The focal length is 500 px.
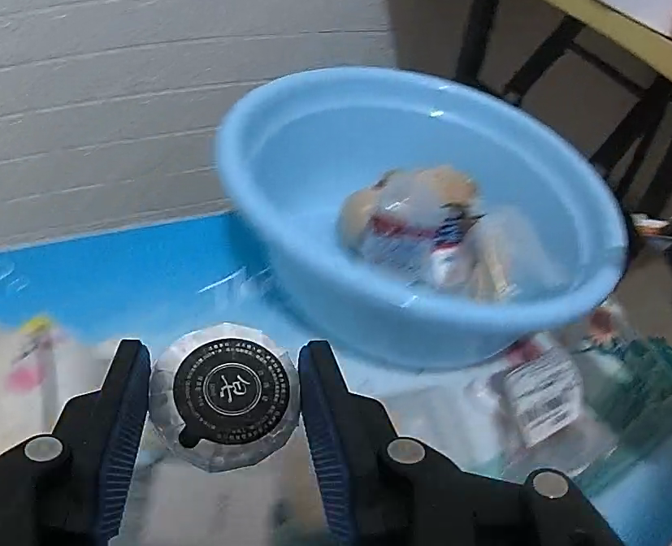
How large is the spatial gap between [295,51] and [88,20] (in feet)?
1.02

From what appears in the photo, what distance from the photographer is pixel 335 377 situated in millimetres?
107

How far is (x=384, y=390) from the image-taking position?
10.97 inches

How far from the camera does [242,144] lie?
0.904 ft

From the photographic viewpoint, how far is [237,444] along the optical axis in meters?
0.11

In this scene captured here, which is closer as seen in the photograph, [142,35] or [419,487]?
[419,487]

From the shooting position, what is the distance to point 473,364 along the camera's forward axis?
284 millimetres

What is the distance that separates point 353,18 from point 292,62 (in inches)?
4.75

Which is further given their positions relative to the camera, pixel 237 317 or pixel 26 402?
pixel 237 317

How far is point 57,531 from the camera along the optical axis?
0.06 metres

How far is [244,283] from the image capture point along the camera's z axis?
31.6 cm

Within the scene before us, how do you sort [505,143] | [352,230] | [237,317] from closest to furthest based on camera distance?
[237,317], [352,230], [505,143]

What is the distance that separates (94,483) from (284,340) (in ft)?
0.73

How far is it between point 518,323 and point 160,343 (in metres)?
0.19

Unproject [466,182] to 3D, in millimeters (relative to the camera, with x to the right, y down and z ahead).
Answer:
(98, -64, 356)

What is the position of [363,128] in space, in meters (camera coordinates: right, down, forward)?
(0.024, -0.109, 0.372)

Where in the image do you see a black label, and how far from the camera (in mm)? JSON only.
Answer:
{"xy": [226, 398], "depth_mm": 116}

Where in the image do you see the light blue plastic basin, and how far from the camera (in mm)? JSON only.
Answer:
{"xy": [421, 211], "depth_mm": 267}

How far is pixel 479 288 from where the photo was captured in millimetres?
281
